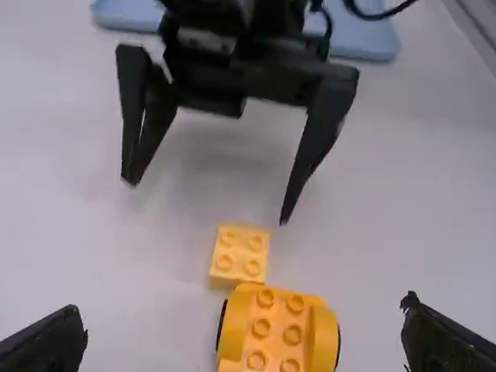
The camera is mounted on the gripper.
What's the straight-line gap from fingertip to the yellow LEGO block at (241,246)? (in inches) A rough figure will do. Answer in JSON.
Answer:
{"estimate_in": 4}
